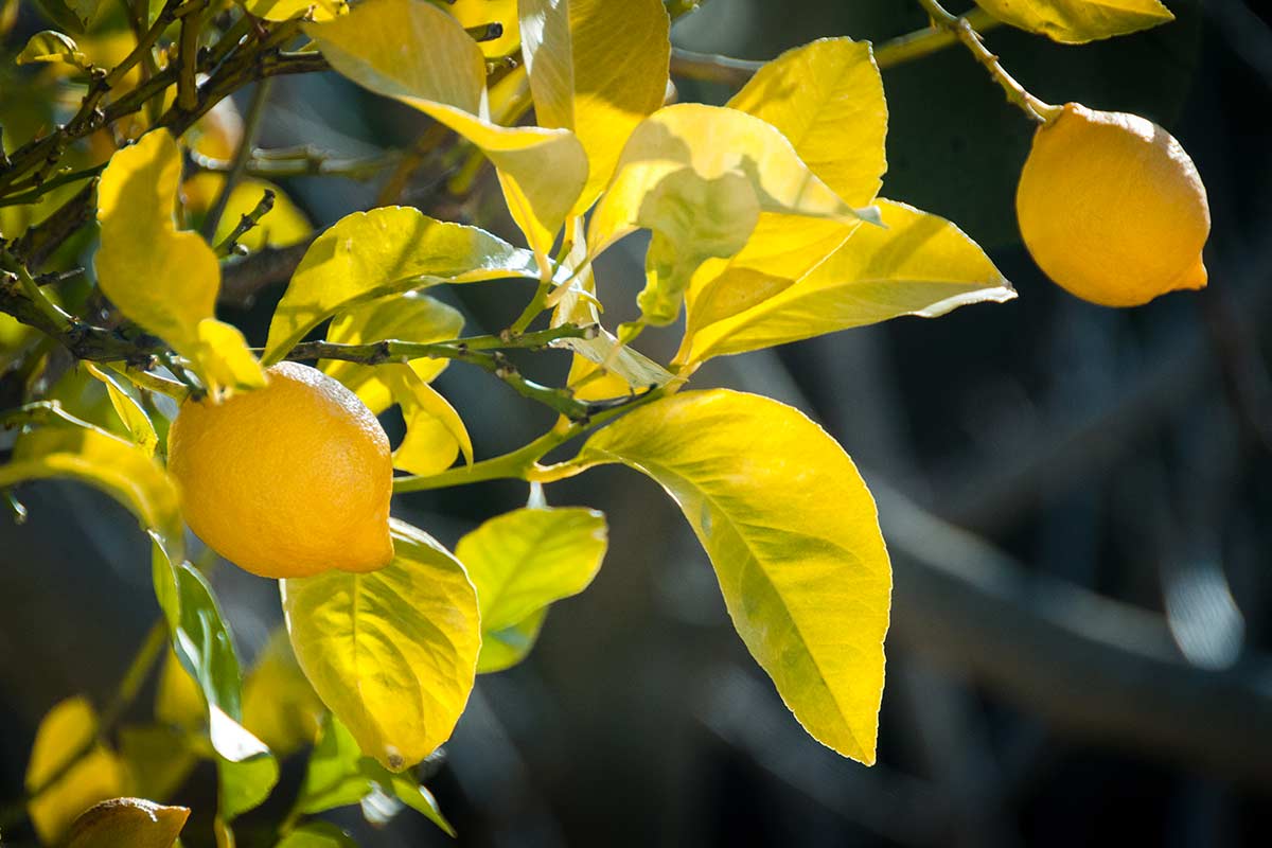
Prompt: Could you tell me how far apart the ripe lemon seen at (285, 477) and the sunlit leaf seen at (777, 544) really are, in mm?
Response: 150 mm

Prompt: Could you estimate how far the sunlit leaf seen at (777, 544) is from the camera, in mm?
Response: 544 mm

Prompt: How far back from the lens is the ripe lemon seen at (285, 477), in mm?
Response: 511 mm

Prompt: Distance of the spot at pixel (195, 421) relative to the spot at pixel (297, 546), in mm?
Response: 47 mm

Prompt: Depth reading at the spot at pixel (297, 546), in mm?
Response: 518 mm

Prompt: Give the 3D distance separating the spot at pixel (301, 413) and the spot at pixel (832, 600). Use mm.
Response: 169 mm

Prompt: Find the depth of the spot at pixel (195, 421). Use mm.
Response: 507 mm

